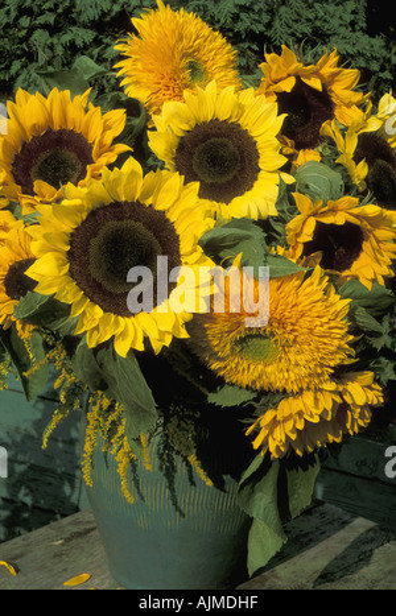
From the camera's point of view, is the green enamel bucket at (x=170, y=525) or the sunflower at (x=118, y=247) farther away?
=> the green enamel bucket
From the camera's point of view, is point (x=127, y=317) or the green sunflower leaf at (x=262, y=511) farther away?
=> the green sunflower leaf at (x=262, y=511)
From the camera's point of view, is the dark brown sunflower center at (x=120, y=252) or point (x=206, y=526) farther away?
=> point (x=206, y=526)
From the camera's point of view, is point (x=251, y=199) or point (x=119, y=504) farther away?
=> point (x=119, y=504)
